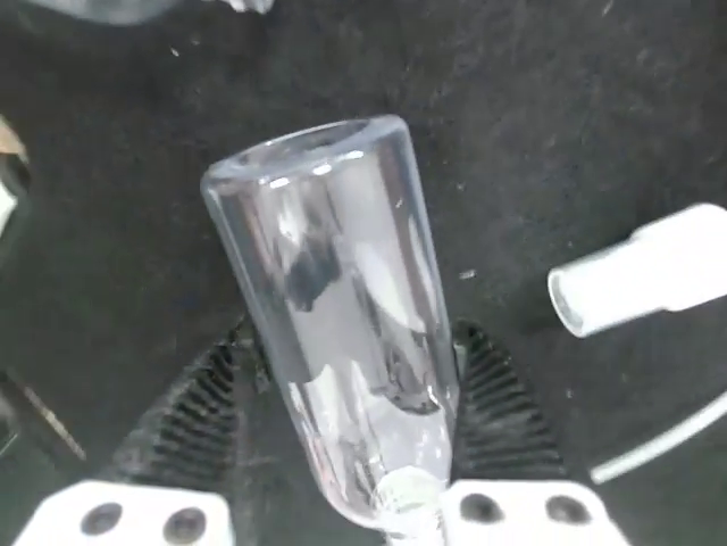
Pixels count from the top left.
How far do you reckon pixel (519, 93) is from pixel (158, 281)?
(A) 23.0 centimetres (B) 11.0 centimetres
B
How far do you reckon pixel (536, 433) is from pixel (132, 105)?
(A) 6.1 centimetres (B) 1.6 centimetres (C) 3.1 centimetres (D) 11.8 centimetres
D
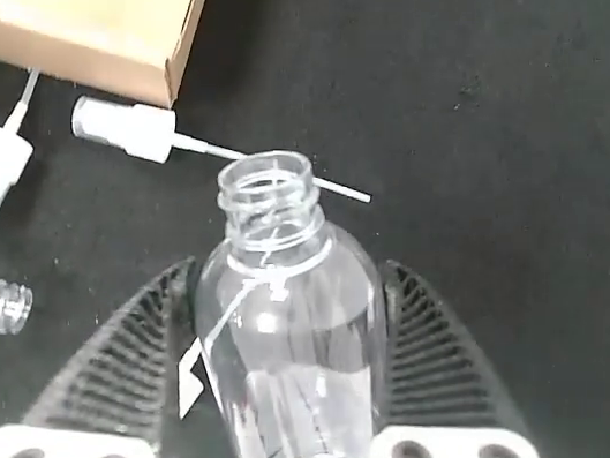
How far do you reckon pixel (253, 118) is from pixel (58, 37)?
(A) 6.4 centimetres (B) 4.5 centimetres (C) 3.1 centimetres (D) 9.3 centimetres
D
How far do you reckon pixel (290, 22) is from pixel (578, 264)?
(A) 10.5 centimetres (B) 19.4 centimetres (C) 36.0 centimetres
B
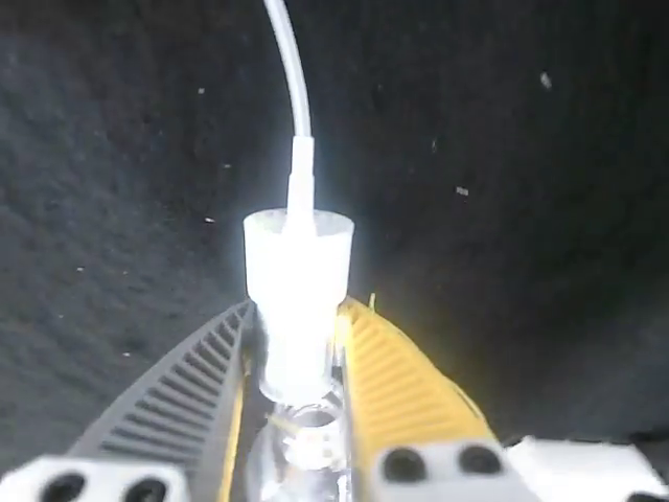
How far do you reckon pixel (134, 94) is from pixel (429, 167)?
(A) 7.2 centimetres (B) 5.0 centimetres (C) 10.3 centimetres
A
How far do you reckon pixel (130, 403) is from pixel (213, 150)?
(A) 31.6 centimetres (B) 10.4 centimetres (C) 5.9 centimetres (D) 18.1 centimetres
C
